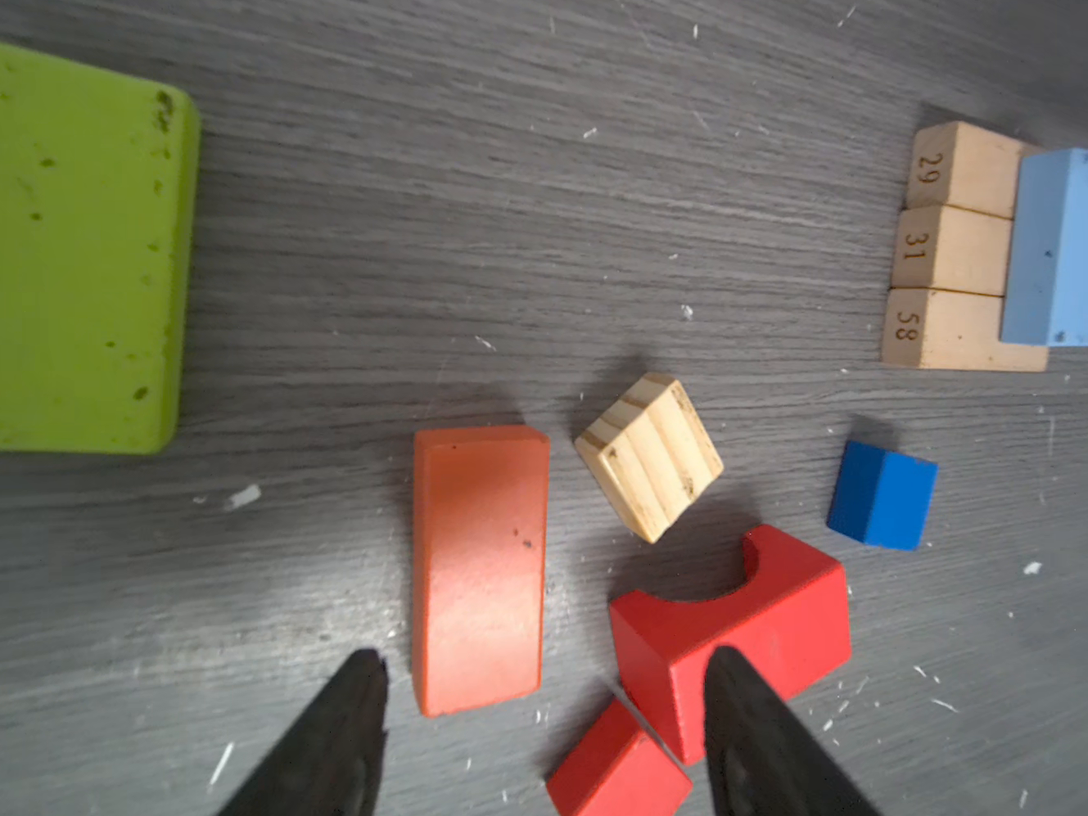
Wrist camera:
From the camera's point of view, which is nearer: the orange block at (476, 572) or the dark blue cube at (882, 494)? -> Going with the orange block.
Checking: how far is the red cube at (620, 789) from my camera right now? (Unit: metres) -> I'd say 0.148 m.
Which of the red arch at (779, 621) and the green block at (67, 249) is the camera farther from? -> I'd go with the red arch.
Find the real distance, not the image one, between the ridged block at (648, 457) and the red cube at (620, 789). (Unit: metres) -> Estimated: 0.086 m.
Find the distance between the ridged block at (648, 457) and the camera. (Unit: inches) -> Its depth is about 5.5 in.
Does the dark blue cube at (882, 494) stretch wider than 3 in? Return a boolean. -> false
